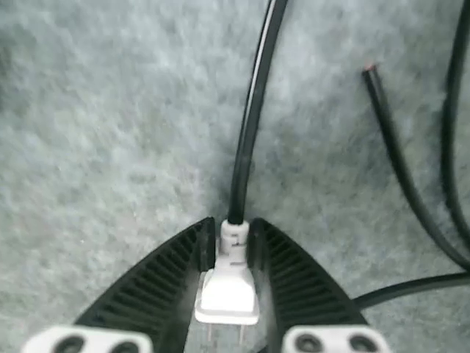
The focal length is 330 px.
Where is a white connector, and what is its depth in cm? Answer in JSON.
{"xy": [225, 299], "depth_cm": 12.3}
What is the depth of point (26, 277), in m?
0.141
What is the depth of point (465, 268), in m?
0.132
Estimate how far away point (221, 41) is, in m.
0.106
